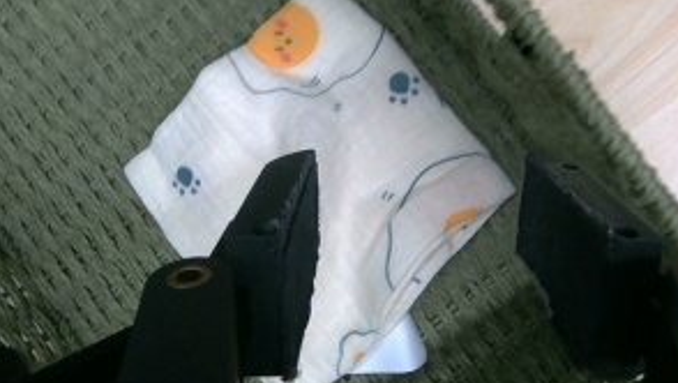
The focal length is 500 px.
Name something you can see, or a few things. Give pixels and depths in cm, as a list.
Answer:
- white cloth (335, 146): 23.3 cm

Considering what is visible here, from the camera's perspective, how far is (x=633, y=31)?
0.23 metres

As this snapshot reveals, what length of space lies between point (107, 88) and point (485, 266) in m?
0.22

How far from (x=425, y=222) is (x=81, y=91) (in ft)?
0.64

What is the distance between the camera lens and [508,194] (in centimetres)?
23.2

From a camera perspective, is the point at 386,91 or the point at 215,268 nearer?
the point at 215,268

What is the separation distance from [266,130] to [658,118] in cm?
19.2

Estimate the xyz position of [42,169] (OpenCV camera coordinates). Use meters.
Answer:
(-0.158, -0.012, 0.279)

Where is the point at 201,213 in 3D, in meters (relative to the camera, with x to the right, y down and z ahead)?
(-0.065, 0.010, 0.247)

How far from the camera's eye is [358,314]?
23.7 cm

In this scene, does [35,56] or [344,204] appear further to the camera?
[35,56]

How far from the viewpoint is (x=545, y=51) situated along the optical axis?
0.426ft

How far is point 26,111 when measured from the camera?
27.8 cm

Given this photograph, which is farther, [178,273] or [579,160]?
[579,160]

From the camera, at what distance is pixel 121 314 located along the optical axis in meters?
0.28

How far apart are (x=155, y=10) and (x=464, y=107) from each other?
16.8cm

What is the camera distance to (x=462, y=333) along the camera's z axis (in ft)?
0.81

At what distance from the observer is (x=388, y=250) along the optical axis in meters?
0.23
